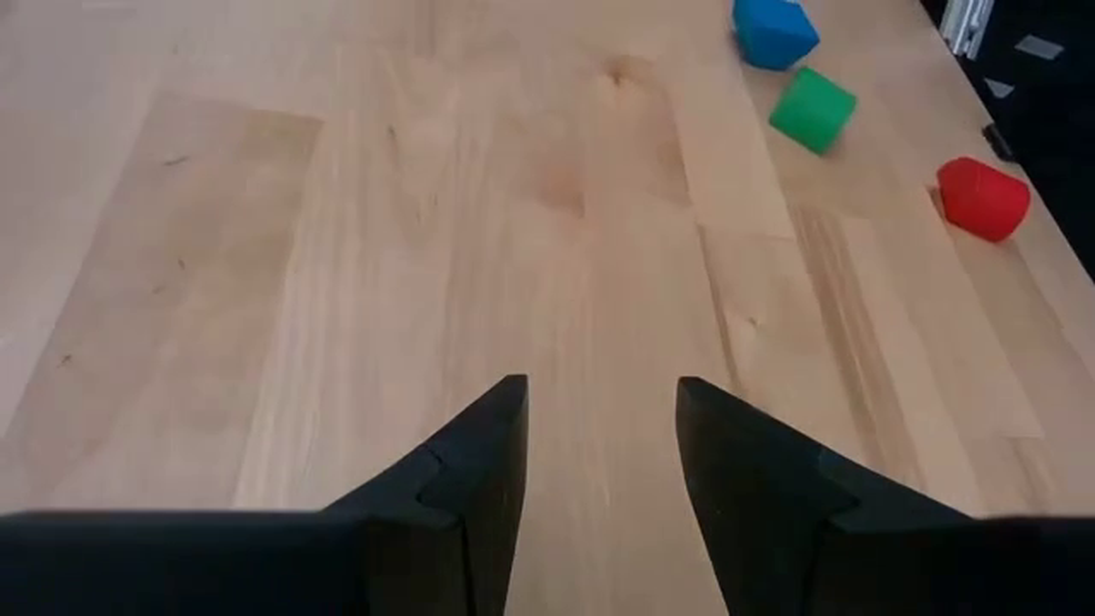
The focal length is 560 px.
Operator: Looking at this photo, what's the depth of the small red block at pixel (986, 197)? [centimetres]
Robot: around 26.0cm
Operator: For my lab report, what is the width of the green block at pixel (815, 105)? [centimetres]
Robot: around 3.2cm
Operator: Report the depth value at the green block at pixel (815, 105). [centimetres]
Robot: around 25.5cm
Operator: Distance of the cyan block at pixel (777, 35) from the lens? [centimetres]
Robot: around 27.2cm
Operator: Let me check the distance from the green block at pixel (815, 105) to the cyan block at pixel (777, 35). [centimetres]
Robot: around 4.5cm
